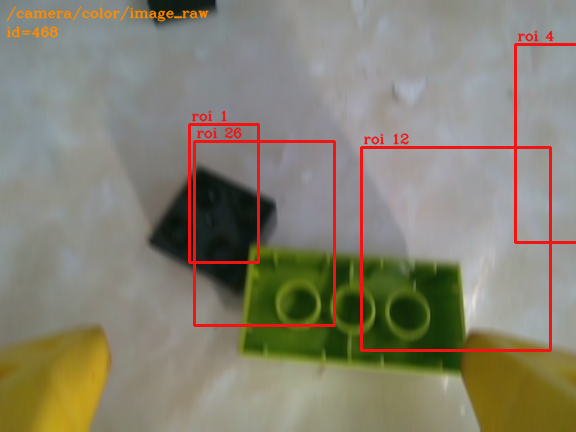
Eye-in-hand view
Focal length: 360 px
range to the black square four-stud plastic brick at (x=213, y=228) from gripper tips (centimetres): 4.4
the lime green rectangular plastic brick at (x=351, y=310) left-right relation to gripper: right
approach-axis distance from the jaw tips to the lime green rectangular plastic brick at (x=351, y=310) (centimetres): 1.9
